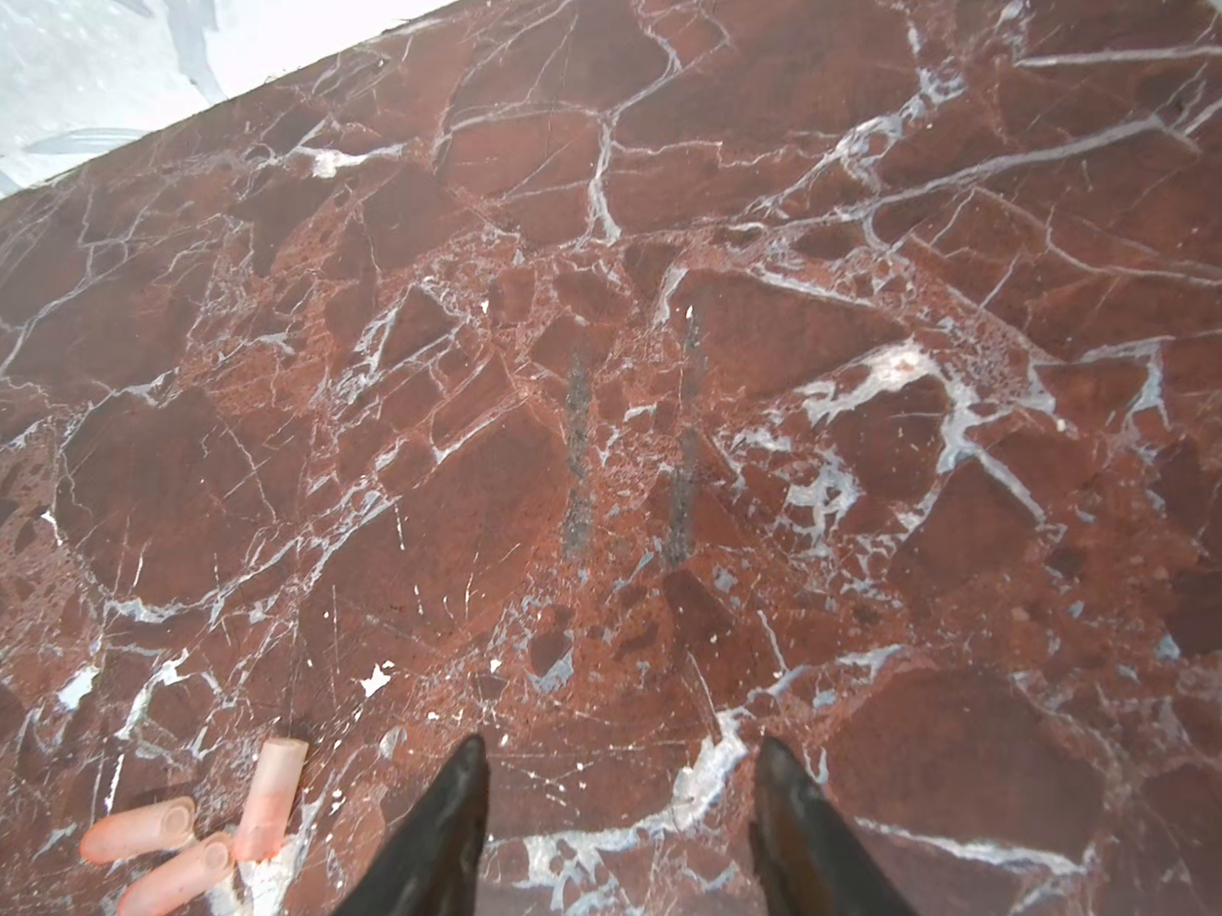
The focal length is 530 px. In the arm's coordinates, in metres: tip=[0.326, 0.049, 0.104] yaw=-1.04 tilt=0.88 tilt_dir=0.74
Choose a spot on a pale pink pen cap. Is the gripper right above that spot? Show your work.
Pale pink pen cap: at (283, 752)
Where the gripper would land: (678, 727)
Gap right in the image ≈ -0.150 m
Gap up in the image ≈ -0.008 m
Image right, in the arm's axes = (cos(yaw), sin(yaw)) = (cos(-1.04), sin(-1.04)) = (0.506, -0.862)
Image up, in the arm's axes = (-sin(yaw), cos(yaw)) = (0.862, 0.506)
Move = gap right · image right + gap up · image up = -0.150 · (0.506, -0.862) + (-0.008) · (0.862, 0.506) = (-0.083, 0.125) m
New position = tip + move = (0.326, 0.049) + (-0.083, 0.125) = (0.243, 0.174) m
Distance to move = √((-0.083)² + 0.125²) = 0.150 m
Lined up (within 0.02 m)? 0.150 ≥ 0.02, so no
